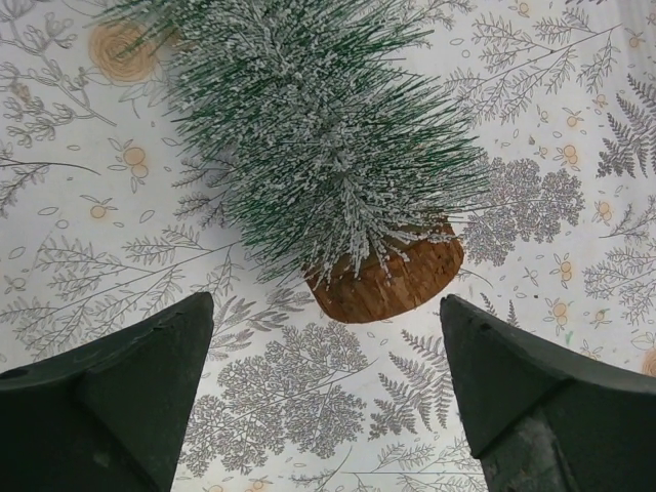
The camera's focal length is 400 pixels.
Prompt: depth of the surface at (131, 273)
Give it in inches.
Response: 10.3

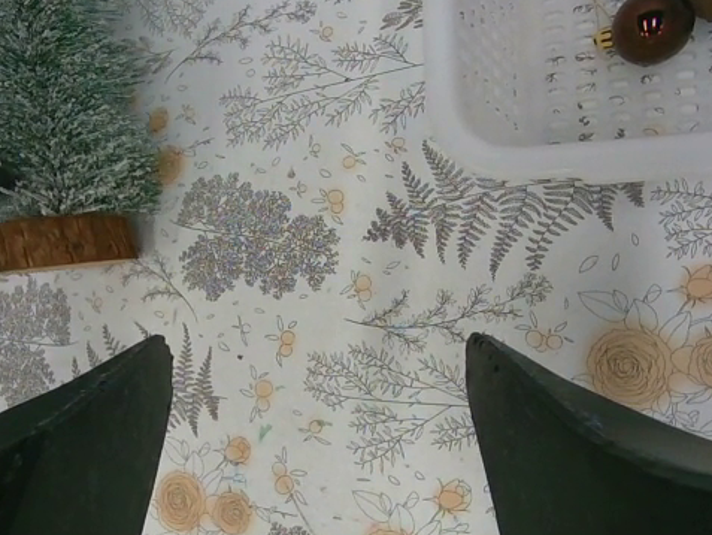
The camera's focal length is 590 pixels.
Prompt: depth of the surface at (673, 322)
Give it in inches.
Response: 12.0

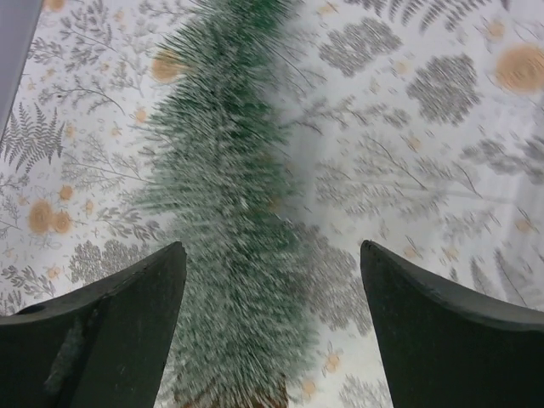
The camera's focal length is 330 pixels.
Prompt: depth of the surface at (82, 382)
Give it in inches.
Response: 2.8

